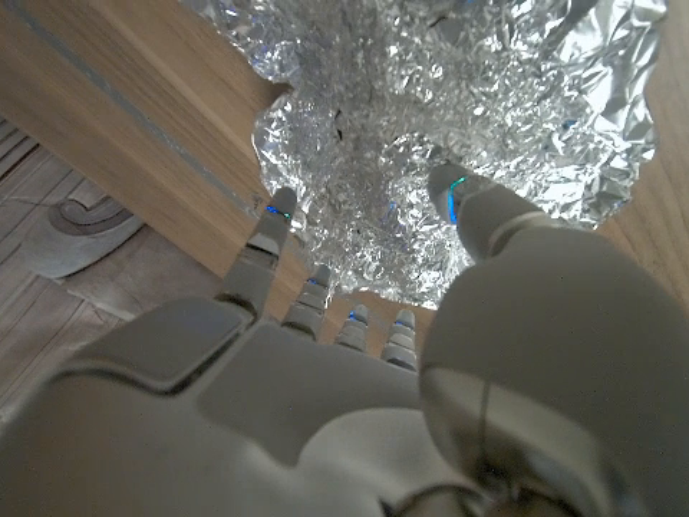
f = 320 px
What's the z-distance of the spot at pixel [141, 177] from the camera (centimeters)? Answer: Roughly 39.7 cm.
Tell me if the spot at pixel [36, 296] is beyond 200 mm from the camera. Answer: Yep.
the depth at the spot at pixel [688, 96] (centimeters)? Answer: Roughly 11.4 cm.
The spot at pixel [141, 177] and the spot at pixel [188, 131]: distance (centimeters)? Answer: Roughly 15.8 cm.
